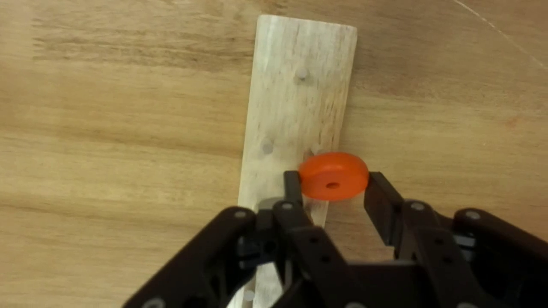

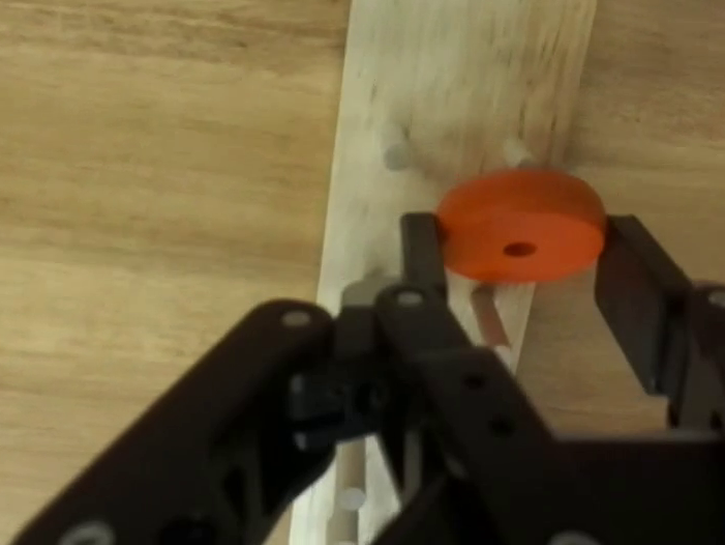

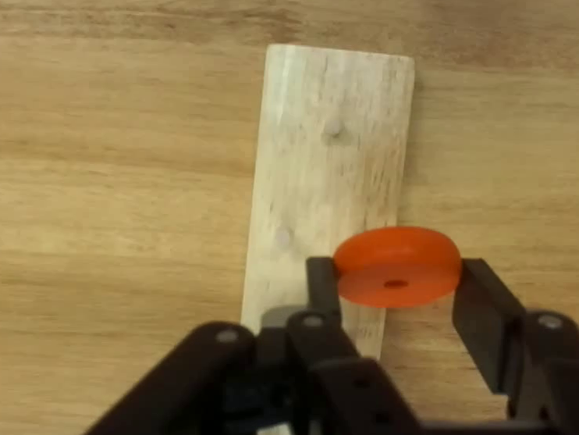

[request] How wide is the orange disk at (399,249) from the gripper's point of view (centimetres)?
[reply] 3.6 cm
